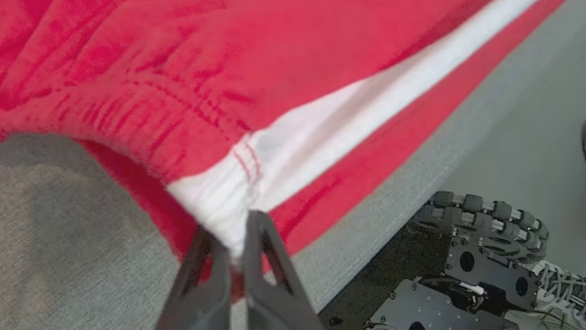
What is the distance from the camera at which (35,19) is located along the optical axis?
16.8 centimetres

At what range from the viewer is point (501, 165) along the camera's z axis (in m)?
0.890

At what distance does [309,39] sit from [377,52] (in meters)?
0.025

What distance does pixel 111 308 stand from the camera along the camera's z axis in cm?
20.0

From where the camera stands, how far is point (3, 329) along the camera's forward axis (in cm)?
17.7

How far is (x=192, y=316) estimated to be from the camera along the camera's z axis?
7.4 centimetres

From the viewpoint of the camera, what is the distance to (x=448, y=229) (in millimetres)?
595

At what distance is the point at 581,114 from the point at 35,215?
43.53 inches

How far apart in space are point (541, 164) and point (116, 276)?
93.5 cm

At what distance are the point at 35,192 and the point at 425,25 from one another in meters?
0.164

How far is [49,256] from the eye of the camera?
0.187 m

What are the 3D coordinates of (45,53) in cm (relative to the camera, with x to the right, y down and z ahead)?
(-9.1, -4.1, 16.4)

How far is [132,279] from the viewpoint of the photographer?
20.5 cm

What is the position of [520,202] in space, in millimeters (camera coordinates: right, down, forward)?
(416, 69, 906)

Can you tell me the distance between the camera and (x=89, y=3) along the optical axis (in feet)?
0.567

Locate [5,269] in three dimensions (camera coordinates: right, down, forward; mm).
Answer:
(-115, 42, 178)
